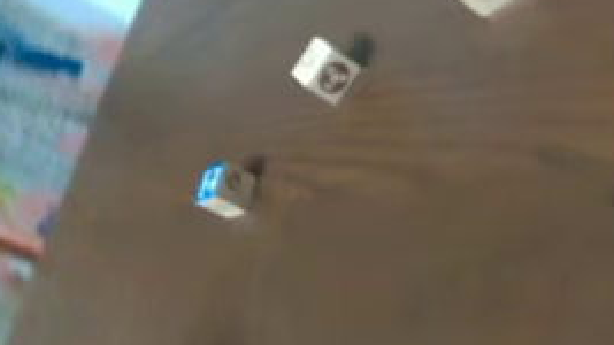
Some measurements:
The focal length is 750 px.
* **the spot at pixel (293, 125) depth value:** 550 mm
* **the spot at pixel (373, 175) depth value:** 447 mm
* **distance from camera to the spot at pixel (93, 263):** 765 mm
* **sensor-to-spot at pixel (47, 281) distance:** 868 mm
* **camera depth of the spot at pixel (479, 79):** 411 mm
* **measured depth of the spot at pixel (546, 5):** 397 mm
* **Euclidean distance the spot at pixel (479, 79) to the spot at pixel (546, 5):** 47 mm
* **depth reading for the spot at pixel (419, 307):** 370 mm
